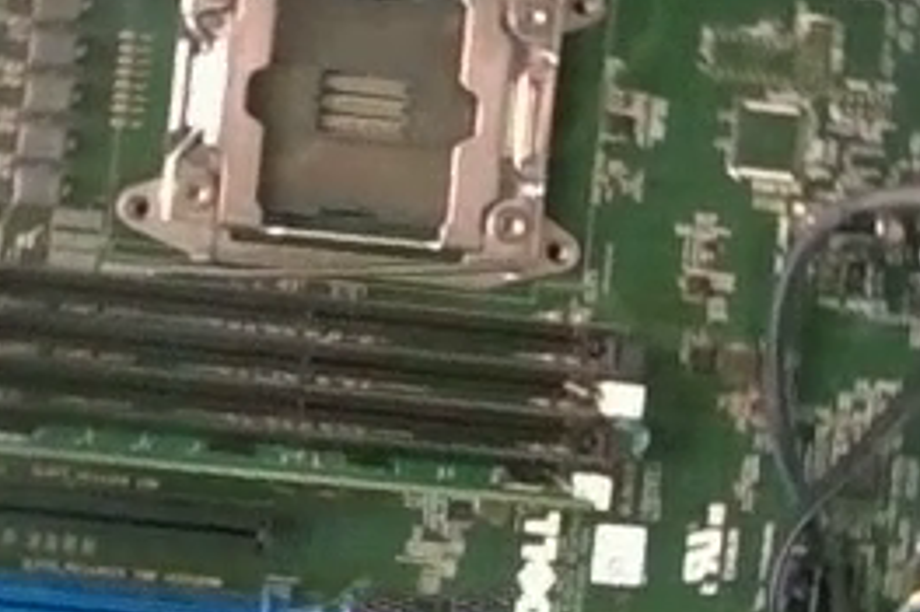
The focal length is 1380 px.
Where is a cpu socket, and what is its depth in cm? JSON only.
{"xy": [362, 82], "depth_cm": 31.2}
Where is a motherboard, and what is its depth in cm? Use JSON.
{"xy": [271, 127], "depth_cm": 31.0}
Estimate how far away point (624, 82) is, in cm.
31.6
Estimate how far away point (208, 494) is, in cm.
31.1
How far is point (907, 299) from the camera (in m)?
0.32
